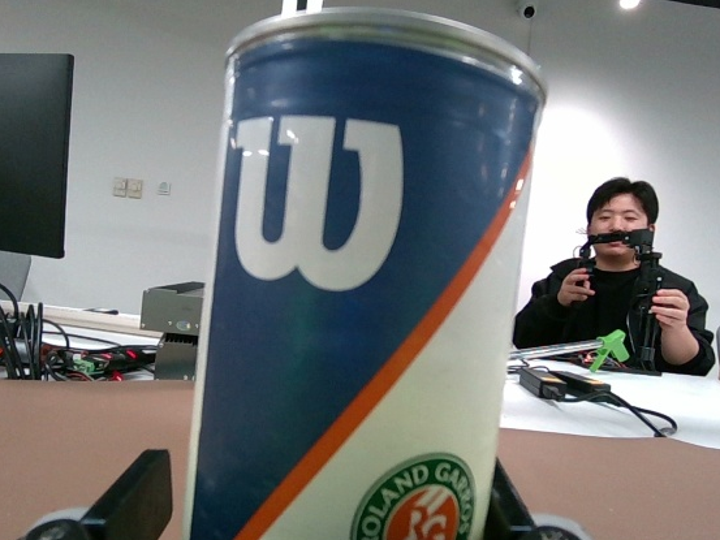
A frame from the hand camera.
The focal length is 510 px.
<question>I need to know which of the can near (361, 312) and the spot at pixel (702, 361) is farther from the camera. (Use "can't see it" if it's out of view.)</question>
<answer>the spot at pixel (702, 361)</answer>
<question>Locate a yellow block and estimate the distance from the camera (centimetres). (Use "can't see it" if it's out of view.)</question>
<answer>can't see it</answer>
